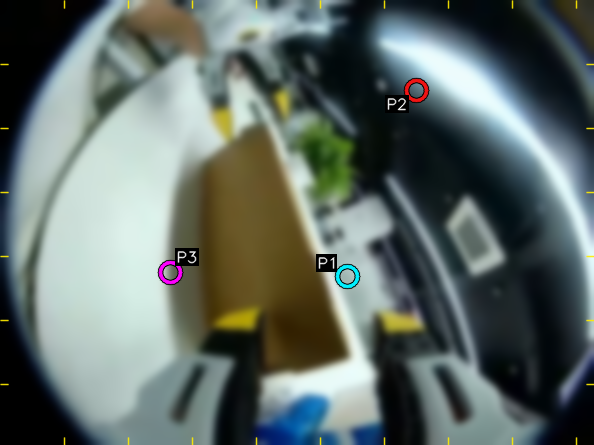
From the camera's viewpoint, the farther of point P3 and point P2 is point P2.
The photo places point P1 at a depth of 1212 mm.
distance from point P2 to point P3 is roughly 2956 mm
